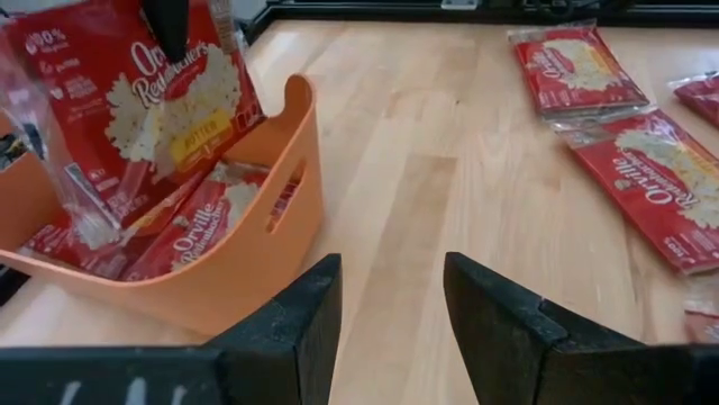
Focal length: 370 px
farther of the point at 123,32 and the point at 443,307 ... the point at 443,307
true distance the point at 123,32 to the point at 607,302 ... 34.8 centimetres
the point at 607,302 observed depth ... 25.6 centimetres
